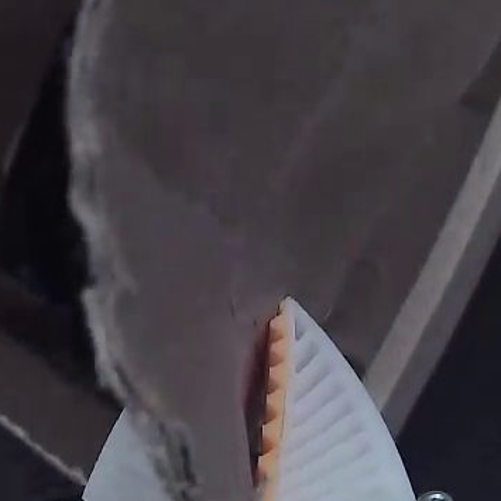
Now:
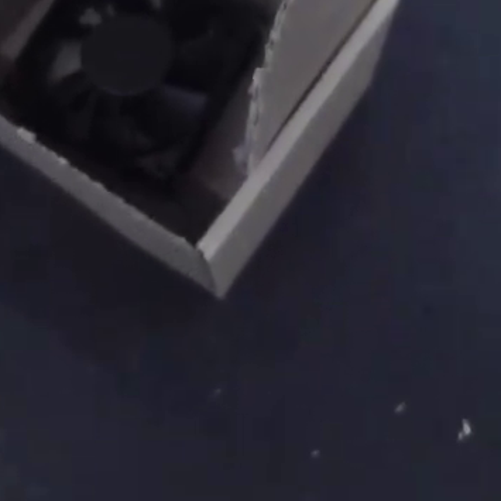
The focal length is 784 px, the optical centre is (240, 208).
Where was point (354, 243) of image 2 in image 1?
out of view
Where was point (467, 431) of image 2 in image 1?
out of view
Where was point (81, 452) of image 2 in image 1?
out of view
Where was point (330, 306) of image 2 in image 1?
out of view
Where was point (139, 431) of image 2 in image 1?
out of view
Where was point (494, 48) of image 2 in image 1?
out of view
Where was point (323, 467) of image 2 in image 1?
out of view
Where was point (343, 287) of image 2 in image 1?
out of view
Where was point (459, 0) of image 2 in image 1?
out of view
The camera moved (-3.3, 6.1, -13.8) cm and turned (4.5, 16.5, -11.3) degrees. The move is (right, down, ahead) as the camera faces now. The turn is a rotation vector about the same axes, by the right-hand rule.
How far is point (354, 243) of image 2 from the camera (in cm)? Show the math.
Match in image 1: out of view, so can't triangulate
Depth ≈ 35.0 cm
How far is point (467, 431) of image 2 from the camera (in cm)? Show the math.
Match in image 1: out of view, so can't triangulate
Depth ≈ 32.4 cm
